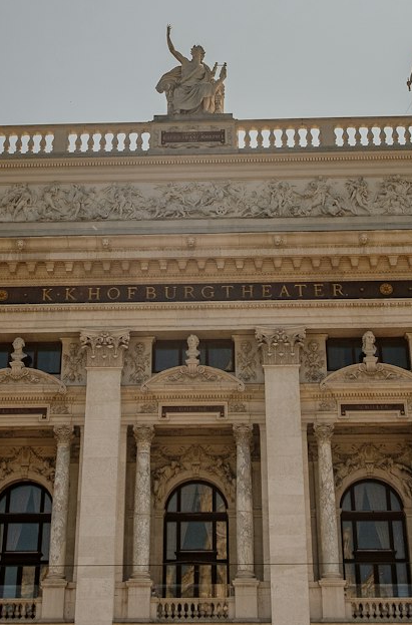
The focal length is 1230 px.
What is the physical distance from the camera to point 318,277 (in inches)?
1415

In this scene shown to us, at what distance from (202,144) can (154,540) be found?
11.9 meters

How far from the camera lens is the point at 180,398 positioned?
35.1 meters

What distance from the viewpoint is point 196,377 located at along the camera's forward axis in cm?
3504

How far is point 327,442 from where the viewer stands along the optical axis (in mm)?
34589

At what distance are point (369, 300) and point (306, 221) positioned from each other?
9.93 ft

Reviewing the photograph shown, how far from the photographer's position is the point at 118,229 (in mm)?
36621

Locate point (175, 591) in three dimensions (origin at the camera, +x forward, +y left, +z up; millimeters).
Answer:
(34632, 829, -7522)

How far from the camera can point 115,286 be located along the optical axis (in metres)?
36.0

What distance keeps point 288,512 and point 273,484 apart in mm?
838

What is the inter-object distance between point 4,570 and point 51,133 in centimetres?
1310

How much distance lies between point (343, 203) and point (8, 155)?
1043 cm

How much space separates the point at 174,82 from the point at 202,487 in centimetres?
1278

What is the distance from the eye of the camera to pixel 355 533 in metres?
35.5

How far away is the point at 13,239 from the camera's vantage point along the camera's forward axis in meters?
35.7

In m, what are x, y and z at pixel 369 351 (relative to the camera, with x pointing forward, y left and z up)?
(35.25, -4.62, -1.08)

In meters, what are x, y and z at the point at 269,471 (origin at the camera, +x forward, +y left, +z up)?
(34.02, -1.70, -4.23)

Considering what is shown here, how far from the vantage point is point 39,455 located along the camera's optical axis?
3629 centimetres
